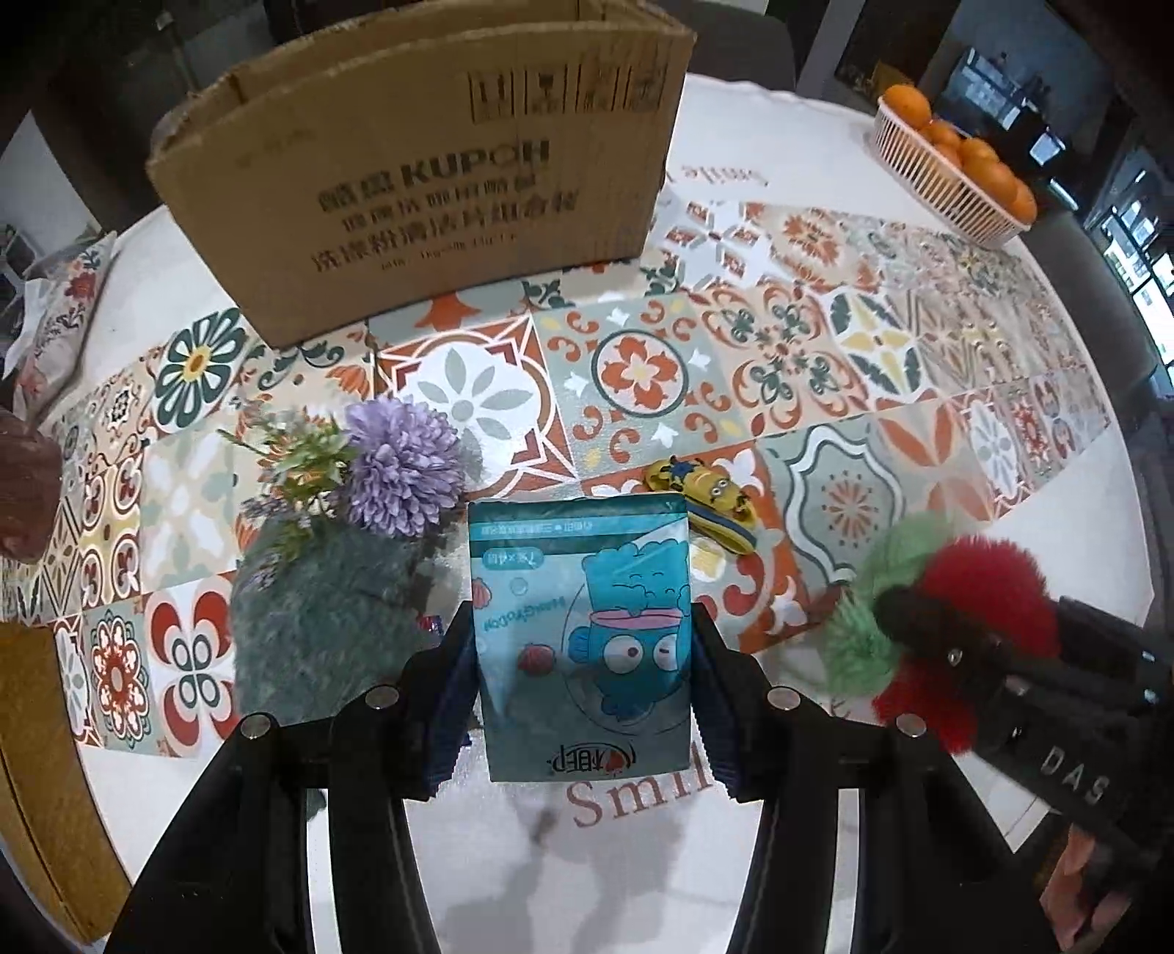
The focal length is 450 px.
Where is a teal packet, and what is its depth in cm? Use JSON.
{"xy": [580, 588], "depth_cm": 9.8}
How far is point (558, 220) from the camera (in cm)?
20.0
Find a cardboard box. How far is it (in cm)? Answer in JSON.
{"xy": [393, 157], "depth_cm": 13.3}
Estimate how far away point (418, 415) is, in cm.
16.2
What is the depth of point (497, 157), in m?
0.151
